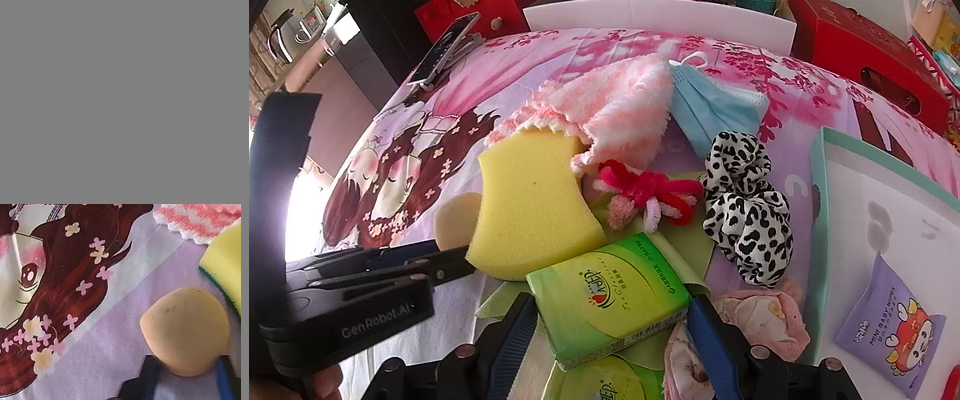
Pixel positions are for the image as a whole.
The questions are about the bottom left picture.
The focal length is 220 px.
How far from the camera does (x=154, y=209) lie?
16.1 cm

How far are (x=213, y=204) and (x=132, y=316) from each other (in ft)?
0.330

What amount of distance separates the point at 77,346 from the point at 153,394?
57mm

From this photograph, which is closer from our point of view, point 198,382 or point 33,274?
point 198,382

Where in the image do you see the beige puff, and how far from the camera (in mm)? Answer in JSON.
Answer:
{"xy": [184, 331], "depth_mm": 111}

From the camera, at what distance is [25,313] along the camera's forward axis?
14.6 cm

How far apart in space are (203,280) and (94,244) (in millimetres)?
80

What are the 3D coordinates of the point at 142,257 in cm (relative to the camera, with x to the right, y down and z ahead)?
(1.4, -3.0, 14.7)

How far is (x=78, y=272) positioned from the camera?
0.492 ft

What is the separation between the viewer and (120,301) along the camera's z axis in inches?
5.46

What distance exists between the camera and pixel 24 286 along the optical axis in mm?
153

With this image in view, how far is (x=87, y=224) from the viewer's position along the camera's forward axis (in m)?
0.163

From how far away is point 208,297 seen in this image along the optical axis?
11.4 centimetres

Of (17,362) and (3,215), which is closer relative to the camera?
(17,362)

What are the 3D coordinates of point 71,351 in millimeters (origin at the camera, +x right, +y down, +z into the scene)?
(-31, 30, 133)

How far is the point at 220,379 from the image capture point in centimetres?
9.5

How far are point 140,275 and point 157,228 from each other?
0.132 feet

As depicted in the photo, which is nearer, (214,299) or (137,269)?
(214,299)
